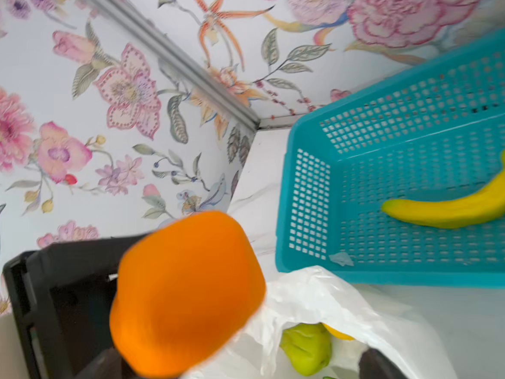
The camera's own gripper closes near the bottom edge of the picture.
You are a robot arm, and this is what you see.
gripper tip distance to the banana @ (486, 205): 37.5 centimeters
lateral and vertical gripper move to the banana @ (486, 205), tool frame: right by 29.0 centimeters / down by 6.4 centimeters
